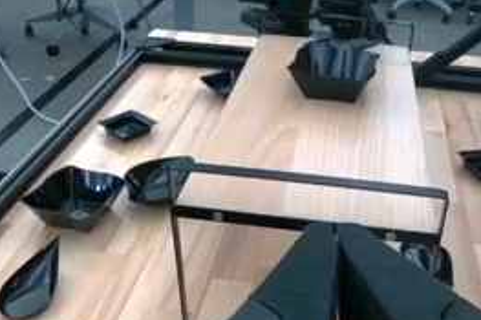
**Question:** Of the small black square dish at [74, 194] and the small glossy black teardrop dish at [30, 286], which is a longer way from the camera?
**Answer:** the small black square dish

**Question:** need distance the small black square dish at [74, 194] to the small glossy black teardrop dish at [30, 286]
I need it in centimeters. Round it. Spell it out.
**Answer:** fourteen centimetres

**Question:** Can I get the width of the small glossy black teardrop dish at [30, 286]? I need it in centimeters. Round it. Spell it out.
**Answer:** six centimetres

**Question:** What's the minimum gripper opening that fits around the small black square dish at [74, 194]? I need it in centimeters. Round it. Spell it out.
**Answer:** eight centimetres

